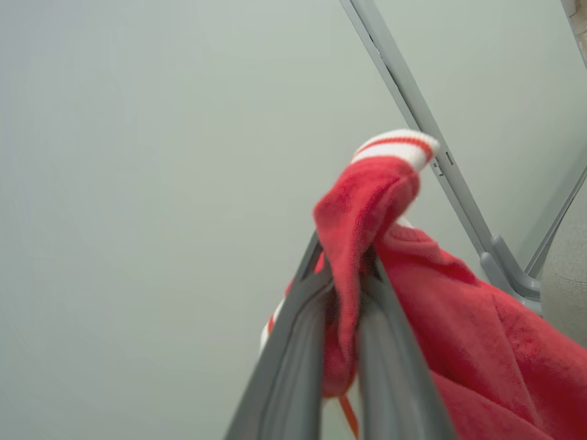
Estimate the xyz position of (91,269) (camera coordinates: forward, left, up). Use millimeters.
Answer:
(425, 248, -61)

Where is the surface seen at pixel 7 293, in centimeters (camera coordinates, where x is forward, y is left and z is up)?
(38.6, 32.0, -8.2)

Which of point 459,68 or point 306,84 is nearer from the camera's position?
point 306,84

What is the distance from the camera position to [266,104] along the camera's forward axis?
0.538m

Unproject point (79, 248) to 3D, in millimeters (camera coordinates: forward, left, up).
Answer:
(419, 259, -34)

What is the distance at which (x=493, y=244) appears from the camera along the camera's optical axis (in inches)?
30.79

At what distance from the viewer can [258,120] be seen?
53.2 centimetres

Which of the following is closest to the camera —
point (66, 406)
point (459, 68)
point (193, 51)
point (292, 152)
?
point (66, 406)

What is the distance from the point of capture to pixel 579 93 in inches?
41.79

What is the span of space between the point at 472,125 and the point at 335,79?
16.63 inches

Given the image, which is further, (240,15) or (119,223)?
(240,15)

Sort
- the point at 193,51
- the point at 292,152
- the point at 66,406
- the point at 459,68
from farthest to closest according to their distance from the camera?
the point at 459,68, the point at 292,152, the point at 193,51, the point at 66,406

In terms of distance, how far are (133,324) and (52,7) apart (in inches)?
16.12

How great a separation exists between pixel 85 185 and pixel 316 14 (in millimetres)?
485

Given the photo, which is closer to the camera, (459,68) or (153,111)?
(153,111)

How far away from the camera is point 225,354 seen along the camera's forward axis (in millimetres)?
497

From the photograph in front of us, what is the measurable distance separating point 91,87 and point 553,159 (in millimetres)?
1218

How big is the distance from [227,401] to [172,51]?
0.515 meters

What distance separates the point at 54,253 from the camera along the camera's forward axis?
407 mm

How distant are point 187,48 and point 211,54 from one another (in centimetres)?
3.4

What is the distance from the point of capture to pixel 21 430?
1.279 ft

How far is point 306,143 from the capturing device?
22.48 inches

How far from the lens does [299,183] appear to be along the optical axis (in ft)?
1.842
